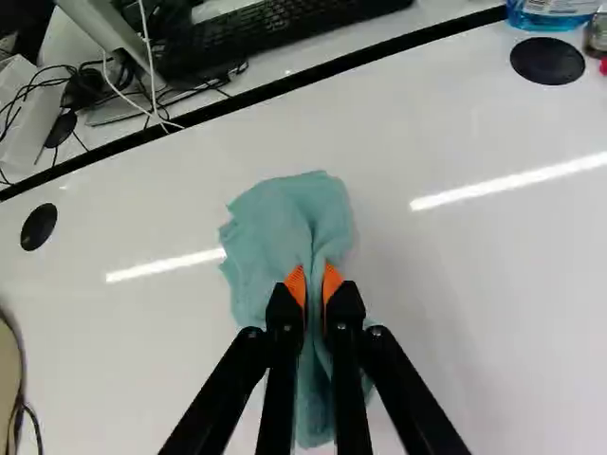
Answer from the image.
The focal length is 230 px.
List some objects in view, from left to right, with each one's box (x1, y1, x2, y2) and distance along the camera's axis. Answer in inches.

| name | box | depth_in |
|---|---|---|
| black computer mouse | [44, 110, 78, 149] | 17.8 |
| black keyboard | [156, 0, 413, 82] | 14.8 |

